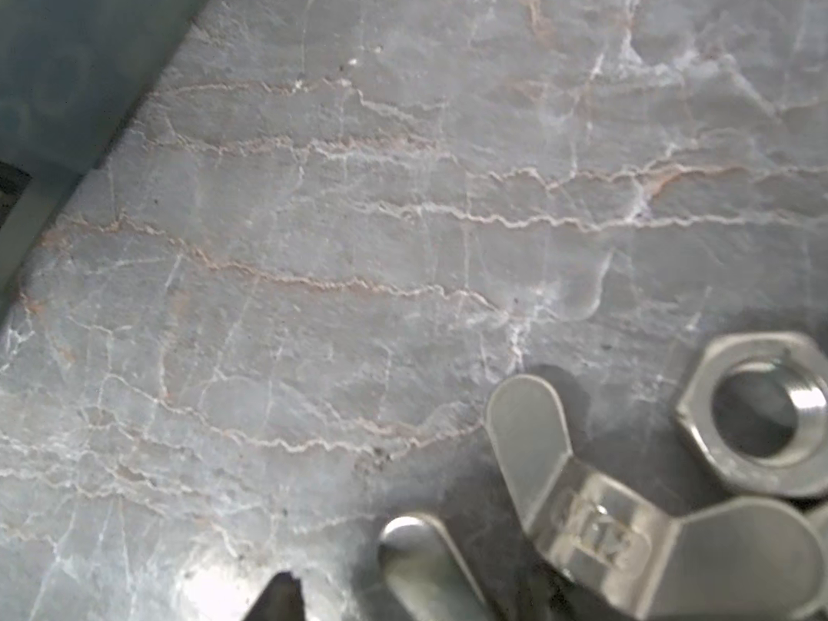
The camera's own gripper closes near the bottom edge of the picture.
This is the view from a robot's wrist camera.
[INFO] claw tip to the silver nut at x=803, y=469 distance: 7.1 cm.
